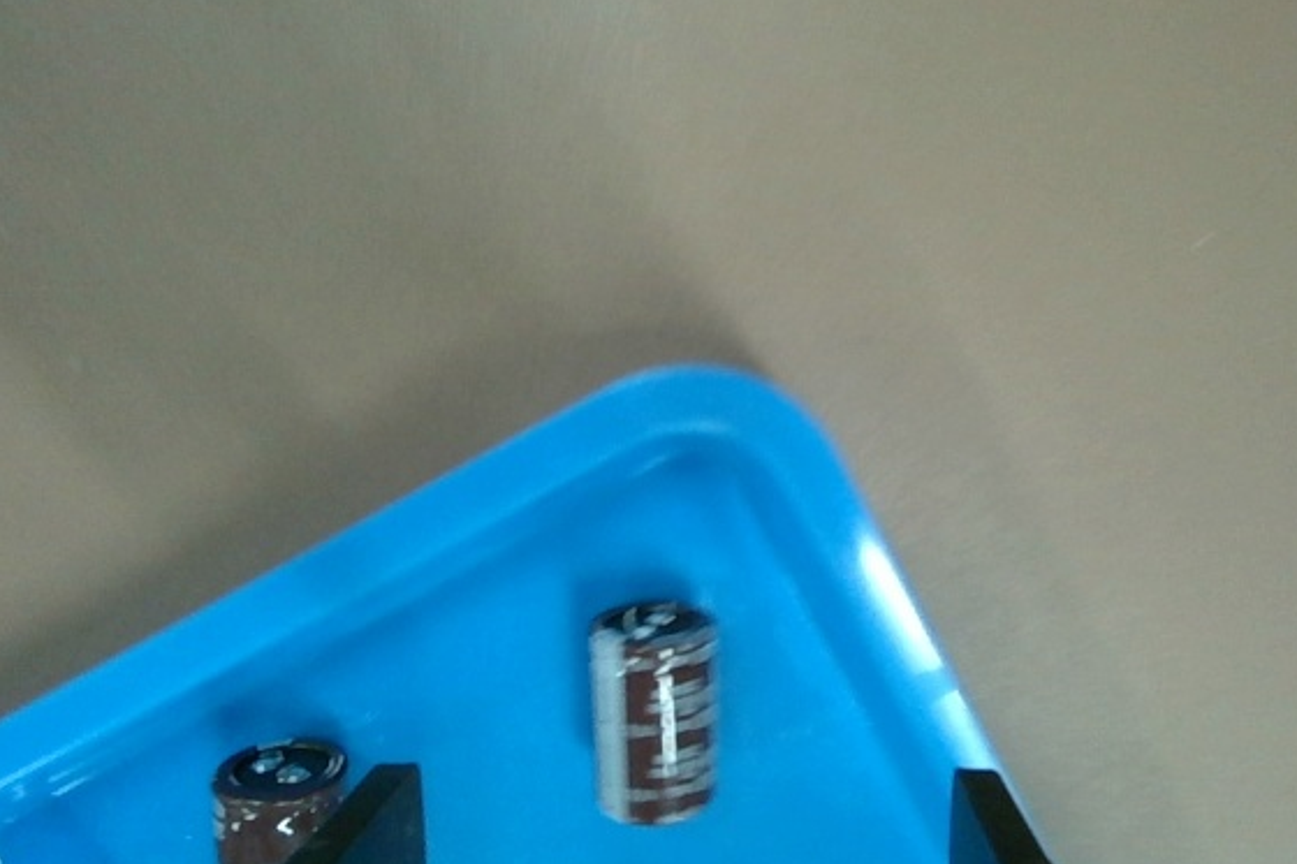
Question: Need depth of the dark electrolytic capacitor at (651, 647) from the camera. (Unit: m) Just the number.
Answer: 0.202

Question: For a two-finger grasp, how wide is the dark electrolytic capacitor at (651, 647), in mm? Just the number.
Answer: 27

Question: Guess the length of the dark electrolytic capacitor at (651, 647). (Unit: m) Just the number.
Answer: 0.051

